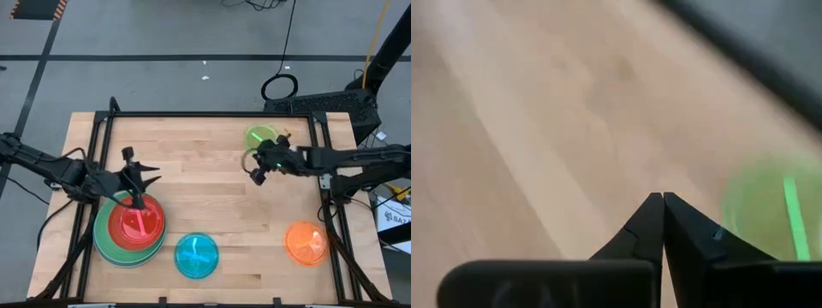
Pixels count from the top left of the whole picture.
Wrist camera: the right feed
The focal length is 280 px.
Out of the lime plate at 796,214 and the spot at pixel 782,109, closest to the camera is the lime plate at 796,214.
When the spot at pixel 421,47 and the spot at pixel 513,237 are compared by camera distance, the farther is the spot at pixel 421,47.
Measured from the camera, the farther of the spot at pixel 773,13 and the spot at pixel 543,254 is the spot at pixel 773,13.
The spot at pixel 513,237 and the lime plate at 796,214 sit about 26 centimetres from each other.
The range from the camera to the spot at pixel 737,69 is 36 centimetres.
The z-distance from the camera to the spot at pixel 690,59 is 36 centimetres.
